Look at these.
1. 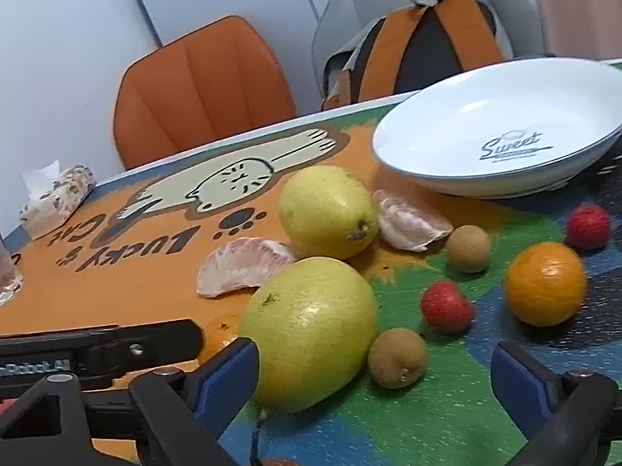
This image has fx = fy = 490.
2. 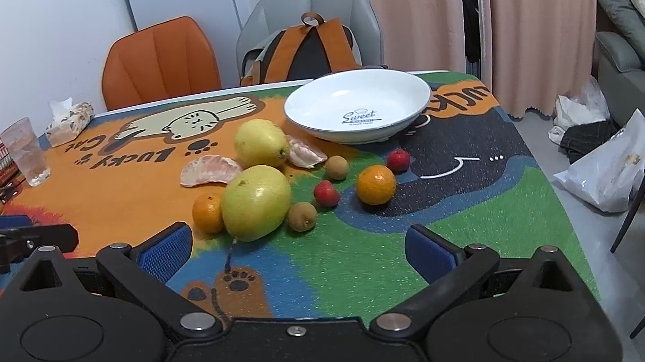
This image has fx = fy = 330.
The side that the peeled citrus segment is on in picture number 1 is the right.
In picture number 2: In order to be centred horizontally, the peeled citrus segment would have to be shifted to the right.
